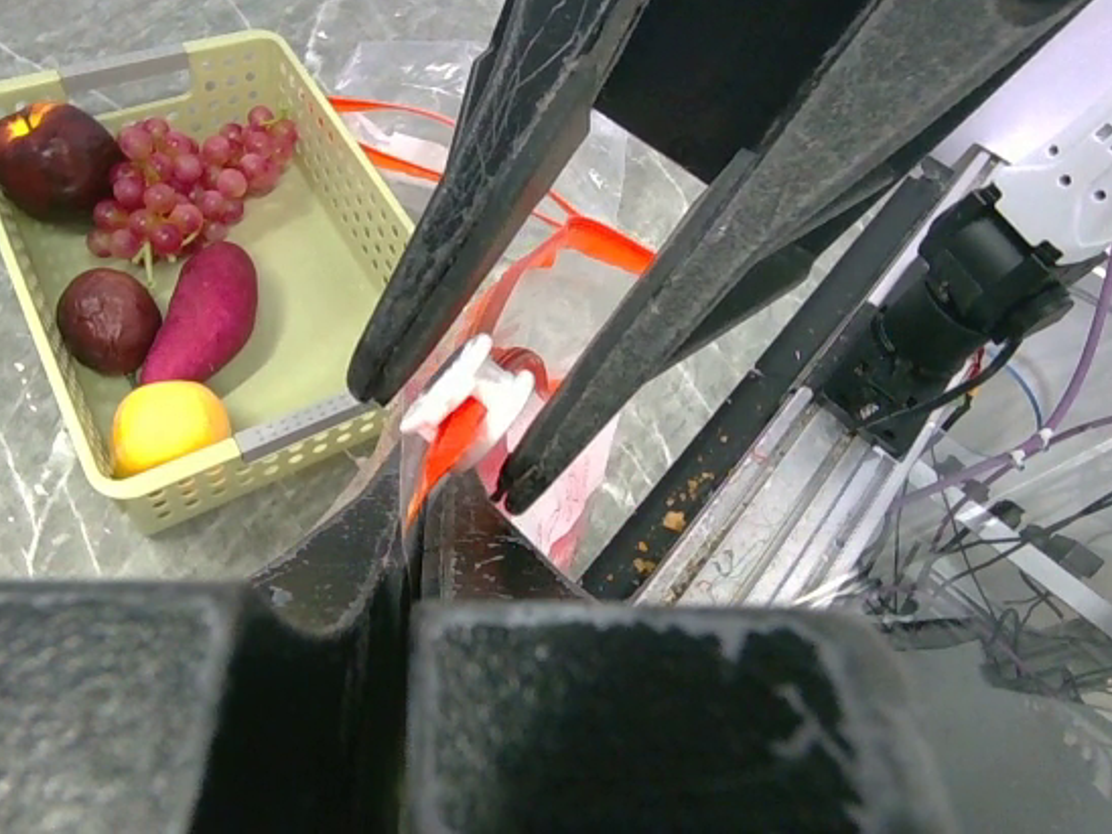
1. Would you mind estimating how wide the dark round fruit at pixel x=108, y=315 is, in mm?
~54 mm
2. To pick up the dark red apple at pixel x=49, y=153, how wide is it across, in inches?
~2.7 in
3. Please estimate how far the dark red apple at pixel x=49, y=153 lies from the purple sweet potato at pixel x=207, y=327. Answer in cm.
~13.8 cm
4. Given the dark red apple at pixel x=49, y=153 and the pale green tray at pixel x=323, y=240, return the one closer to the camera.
the dark red apple
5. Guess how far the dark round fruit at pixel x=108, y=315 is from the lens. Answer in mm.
~443 mm
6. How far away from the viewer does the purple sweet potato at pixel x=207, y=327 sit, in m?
~0.457 m
